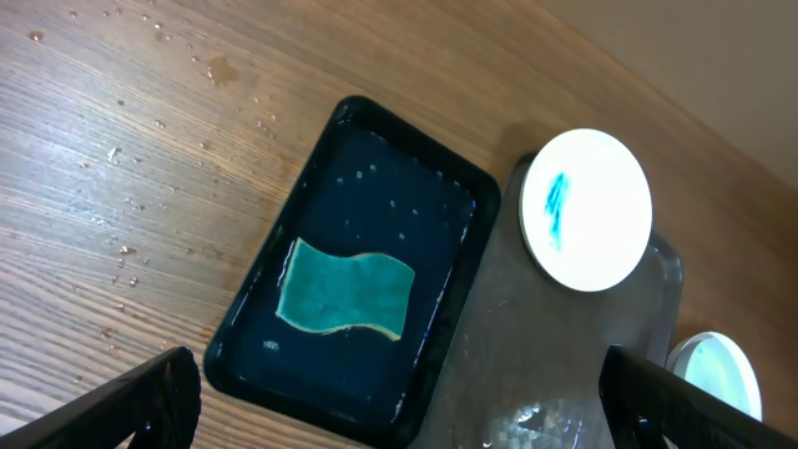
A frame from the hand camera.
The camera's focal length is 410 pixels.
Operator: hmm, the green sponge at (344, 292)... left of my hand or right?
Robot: left
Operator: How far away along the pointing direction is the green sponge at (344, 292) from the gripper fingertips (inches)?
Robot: 8.7
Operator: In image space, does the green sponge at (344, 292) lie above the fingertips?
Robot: yes
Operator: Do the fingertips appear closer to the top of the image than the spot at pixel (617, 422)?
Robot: yes
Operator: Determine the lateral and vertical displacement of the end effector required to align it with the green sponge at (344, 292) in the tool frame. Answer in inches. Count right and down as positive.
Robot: (-1.9, 5.3)
